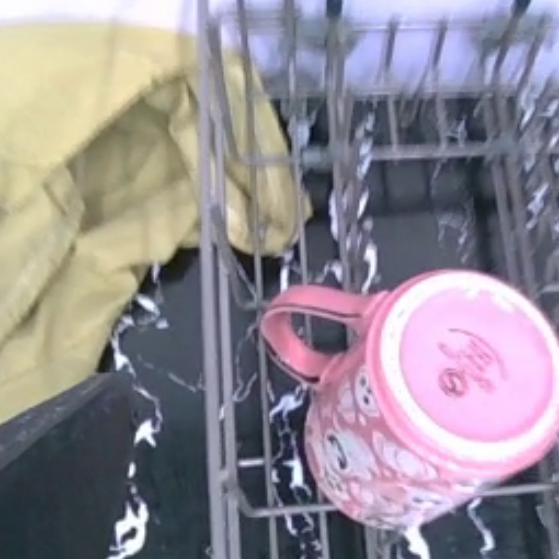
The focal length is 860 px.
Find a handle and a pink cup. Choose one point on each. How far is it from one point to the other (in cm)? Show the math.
Handle: at (314, 301), depth ≈ 37.6 cm
Pink cup: at (446, 400), depth ≈ 32.5 cm
Offset in the image plane ≈ 6.6 cm
Depth offset = 37.6 - 32.5 = 5.1 cm
Straight-line distance = sqrt(offset in the image plane^2 + depth offset^2) = sqrt(6.6^2 + 5.1^2) = 8.3 cm
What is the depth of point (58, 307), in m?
0.473
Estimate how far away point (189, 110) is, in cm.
49.0
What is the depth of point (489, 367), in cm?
33.7
